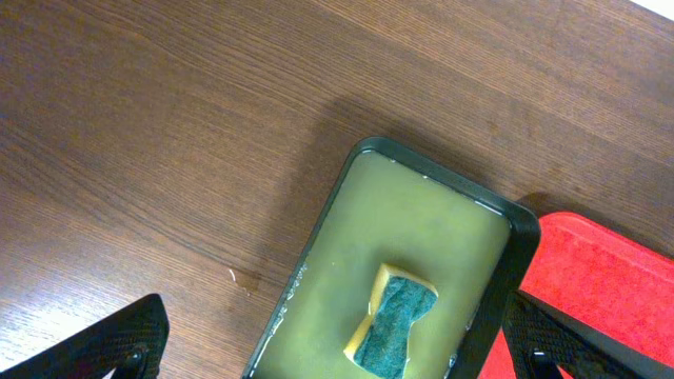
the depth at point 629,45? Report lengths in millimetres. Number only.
353
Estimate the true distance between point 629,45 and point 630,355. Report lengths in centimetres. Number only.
42.6
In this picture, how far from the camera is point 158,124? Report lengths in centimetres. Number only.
31.8
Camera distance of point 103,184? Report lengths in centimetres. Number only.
31.4
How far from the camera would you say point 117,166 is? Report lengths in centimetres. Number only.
31.5
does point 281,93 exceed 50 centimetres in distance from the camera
no
